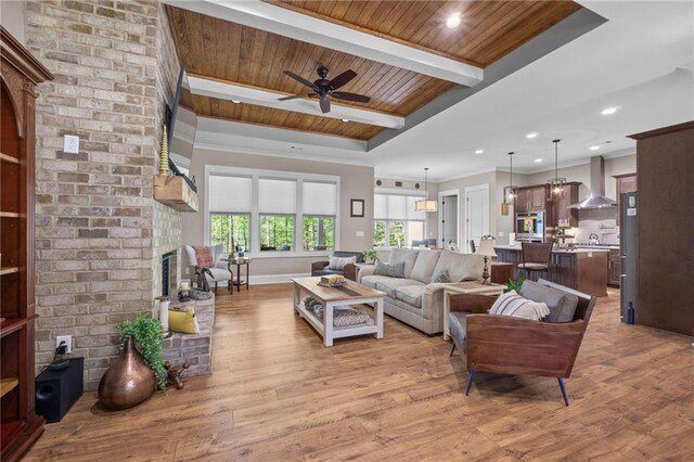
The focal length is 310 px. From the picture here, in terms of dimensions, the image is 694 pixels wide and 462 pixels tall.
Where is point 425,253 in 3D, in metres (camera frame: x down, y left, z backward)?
(0.33, -1.17, -4.67)

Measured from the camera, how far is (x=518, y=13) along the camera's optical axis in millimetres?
2748

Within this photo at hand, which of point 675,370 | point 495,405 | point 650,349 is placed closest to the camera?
point 495,405

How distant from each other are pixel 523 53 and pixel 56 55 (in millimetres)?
3919

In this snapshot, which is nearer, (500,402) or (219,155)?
(500,402)

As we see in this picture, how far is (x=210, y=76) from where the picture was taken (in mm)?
4016

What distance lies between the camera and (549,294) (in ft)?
7.64

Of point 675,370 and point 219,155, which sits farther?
point 219,155

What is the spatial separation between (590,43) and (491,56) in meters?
0.94

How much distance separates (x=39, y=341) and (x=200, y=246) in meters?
3.95

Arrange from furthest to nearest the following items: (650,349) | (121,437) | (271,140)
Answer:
(271,140) → (650,349) → (121,437)

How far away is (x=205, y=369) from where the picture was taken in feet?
8.41

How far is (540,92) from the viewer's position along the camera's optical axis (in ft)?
12.2

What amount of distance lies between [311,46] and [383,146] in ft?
10.5

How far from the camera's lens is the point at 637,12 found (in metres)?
2.31

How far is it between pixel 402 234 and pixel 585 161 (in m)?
4.84

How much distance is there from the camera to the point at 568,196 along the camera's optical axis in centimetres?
736

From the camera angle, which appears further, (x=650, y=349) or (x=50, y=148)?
(x=650, y=349)

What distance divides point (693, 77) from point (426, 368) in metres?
4.28

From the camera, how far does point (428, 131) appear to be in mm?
5312

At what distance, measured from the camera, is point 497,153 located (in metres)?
6.77

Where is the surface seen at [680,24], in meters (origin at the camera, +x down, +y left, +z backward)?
(-1.60, -2.59, -2.43)

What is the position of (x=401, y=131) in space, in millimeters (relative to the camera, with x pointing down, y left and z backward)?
(-1739, -960, -5484)
